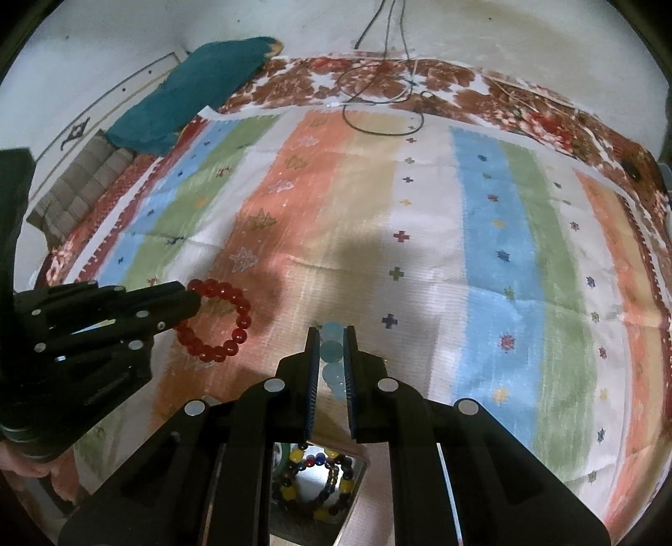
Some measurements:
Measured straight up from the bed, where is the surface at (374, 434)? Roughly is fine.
Its height is 172 mm.
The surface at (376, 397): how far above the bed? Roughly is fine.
It's 169 mm up.
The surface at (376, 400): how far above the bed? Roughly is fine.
It's 168 mm up.
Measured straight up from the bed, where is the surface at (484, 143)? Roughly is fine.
Its height is 0 mm.
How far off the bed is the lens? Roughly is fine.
The camera is at 254 mm.
